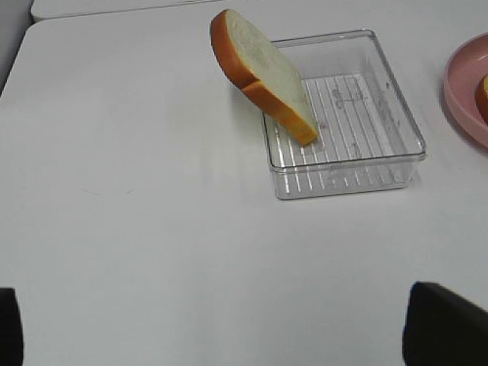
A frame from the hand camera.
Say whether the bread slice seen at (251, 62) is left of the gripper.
no

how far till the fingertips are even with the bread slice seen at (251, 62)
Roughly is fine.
14 in

